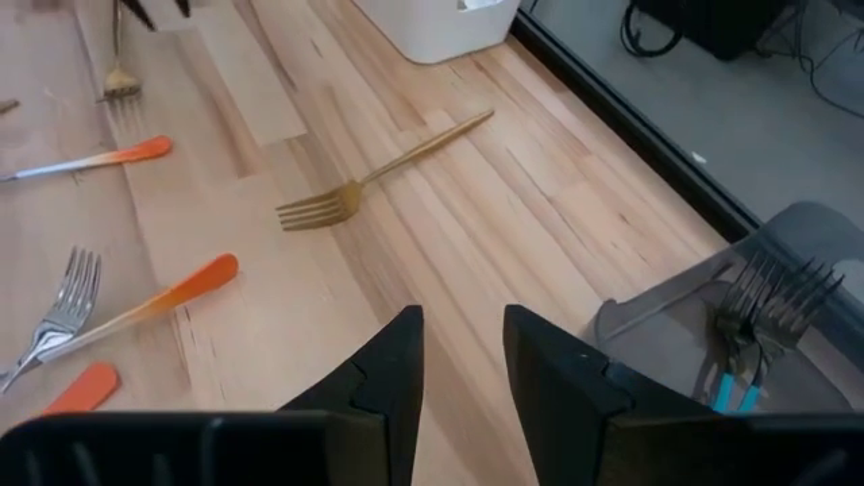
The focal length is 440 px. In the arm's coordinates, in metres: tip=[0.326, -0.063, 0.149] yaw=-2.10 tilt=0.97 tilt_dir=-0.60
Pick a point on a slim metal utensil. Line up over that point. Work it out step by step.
Slim metal utensil: pixel (64, 319)
Spot straight below the gripper: (419, 445)
Gap right in the image ~ -0.203 m
Gap up in the image ~ 0.058 m
Image right, in the arm's axes = (cos(yaw), sin(yaw)) = (cos(-2.10), sin(-2.10)) = (-0.505, -0.863)
Image up, in the arm's axes = (-sin(yaw), cos(yaw)) = (0.863, -0.505)
Move = gap right * image right + gap up * image up = -0.203 * (-0.505, -0.863) + 0.058 * (0.863, -0.505) = (0.153, 0.146) m
Target = tip + move = (0.326, -0.063) + (0.153, 0.146) = (0.479, 0.083) m
Distance to move = sqrt(0.153**2 + 0.146**2) = 0.211 m
Already lined up (within 0.02 m)? 0.211 >= 0.02, so no
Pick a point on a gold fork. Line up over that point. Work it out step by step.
Gold fork: pixel (328, 208)
Spot straight below the gripper: (419, 445)
Gap right in the image ~ -0.068 m
Gap up in the image ~ 0.152 m
Image right, in the arm's axes = (cos(yaw), sin(yaw)) = (cos(-2.10), sin(-2.10)) = (-0.505, -0.863)
Image up, in the arm's axes = (-sin(yaw), cos(yaw)) = (0.863, -0.505)
Move = gap right * image right + gap up * image up = -0.068 * (-0.505, -0.863) + 0.152 * (0.863, -0.505) = (0.166, -0.018) m
Target = tip + move = (0.326, -0.063) + (0.166, -0.018) = (0.492, -0.081) m
Distance to move = sqrt(0.166**2 + (-0.018)**2) = 0.167 m
Already lined up (within 0.02 m)? 0.167 >= 0.02, so no
